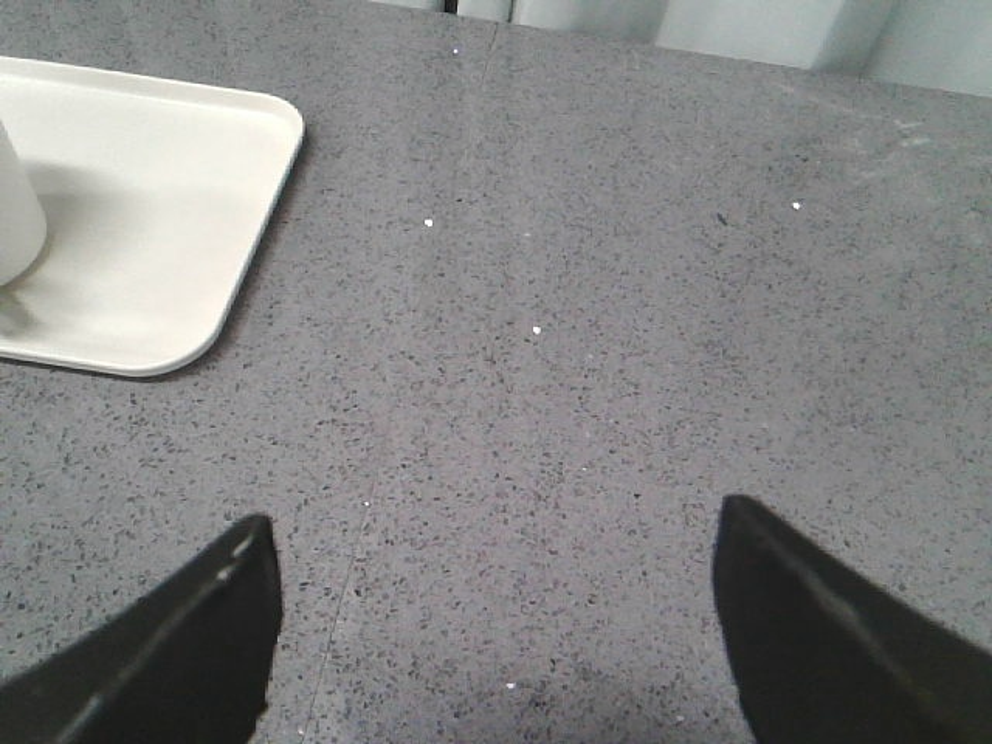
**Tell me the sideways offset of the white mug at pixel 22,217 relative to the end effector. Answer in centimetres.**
left: 24 cm

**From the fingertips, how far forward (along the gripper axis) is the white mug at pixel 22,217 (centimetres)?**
29 cm

